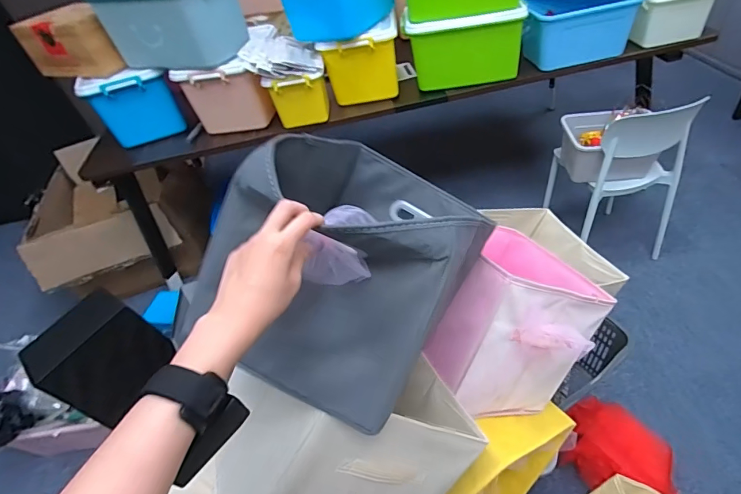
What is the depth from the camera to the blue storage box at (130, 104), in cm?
148.0
